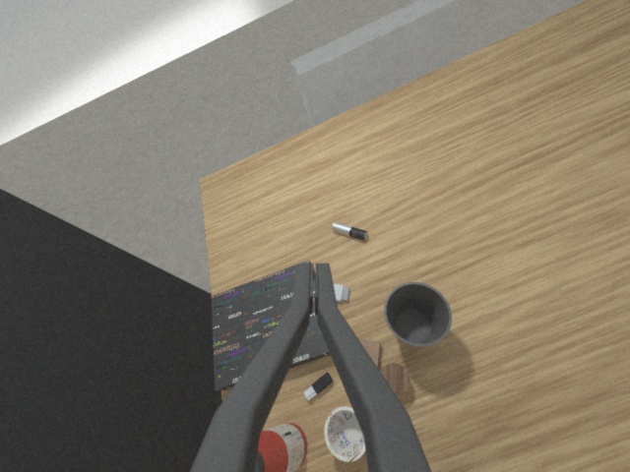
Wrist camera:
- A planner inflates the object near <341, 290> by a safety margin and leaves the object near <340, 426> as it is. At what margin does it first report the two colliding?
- Approximately 14.4 centimeters
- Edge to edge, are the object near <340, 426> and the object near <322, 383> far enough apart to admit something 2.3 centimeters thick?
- Yes
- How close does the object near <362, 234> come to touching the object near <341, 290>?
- Approximately 9.0 centimeters
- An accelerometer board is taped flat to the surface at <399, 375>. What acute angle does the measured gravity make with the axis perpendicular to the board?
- Approximately 0°
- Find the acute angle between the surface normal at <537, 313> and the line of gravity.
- Approximately 0°
